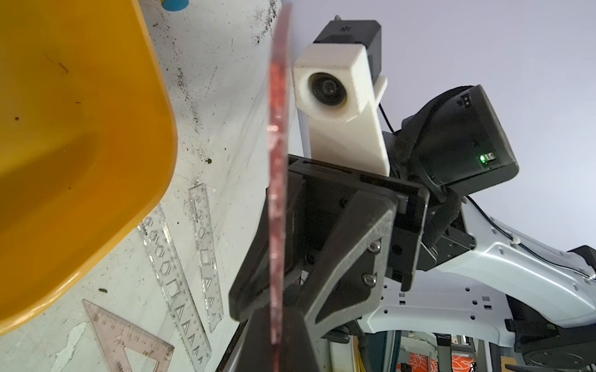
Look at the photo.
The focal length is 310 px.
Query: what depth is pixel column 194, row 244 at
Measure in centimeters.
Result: 34.5cm
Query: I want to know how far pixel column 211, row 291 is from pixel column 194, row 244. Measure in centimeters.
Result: 6.5cm
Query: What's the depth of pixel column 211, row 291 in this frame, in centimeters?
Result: 37.5cm
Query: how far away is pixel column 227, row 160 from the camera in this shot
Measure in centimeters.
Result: 41.6cm
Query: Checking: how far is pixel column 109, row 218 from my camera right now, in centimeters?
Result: 18.2cm
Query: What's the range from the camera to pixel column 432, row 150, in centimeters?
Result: 22.8cm
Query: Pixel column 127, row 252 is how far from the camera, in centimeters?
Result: 25.9cm
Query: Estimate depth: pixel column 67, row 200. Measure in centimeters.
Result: 19.7cm
